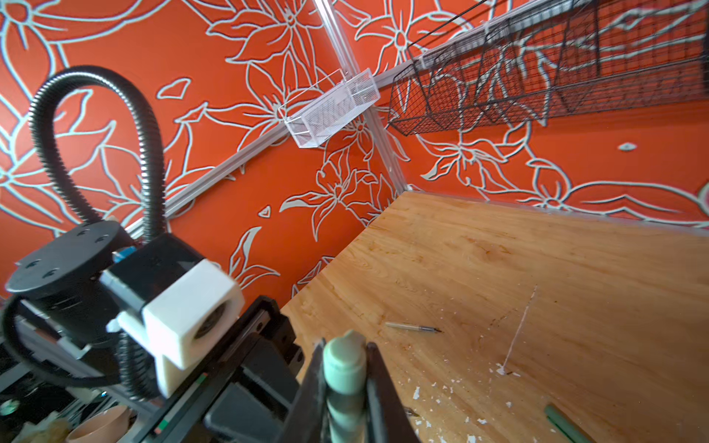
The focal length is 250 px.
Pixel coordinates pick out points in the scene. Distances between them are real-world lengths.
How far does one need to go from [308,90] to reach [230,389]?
78.0 centimetres

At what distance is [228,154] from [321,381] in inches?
28.34

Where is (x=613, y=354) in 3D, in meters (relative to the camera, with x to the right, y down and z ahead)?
(0.371, 0.179, 0.345)

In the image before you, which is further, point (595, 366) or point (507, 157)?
point (507, 157)

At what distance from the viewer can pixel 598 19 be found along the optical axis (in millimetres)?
349

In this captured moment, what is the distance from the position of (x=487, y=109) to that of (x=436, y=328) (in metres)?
0.460

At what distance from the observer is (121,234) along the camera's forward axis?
6.54 inches

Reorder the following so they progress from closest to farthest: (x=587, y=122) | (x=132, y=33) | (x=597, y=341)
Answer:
(x=597, y=341) < (x=587, y=122) < (x=132, y=33)

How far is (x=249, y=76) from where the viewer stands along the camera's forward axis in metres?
0.682

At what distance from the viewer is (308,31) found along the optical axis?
74.5 cm

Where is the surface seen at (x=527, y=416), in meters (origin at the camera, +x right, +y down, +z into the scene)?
(0.247, 0.257, 0.340)

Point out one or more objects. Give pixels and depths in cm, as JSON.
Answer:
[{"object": "tan pen", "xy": [413, 326], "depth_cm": 52.0}]

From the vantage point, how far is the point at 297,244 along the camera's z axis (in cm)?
83.5

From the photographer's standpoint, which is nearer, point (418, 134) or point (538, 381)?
point (538, 381)

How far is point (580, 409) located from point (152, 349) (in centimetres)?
47.7

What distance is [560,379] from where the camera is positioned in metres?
0.352

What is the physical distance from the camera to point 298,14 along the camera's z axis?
72.1 centimetres

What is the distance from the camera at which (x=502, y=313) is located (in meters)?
0.456
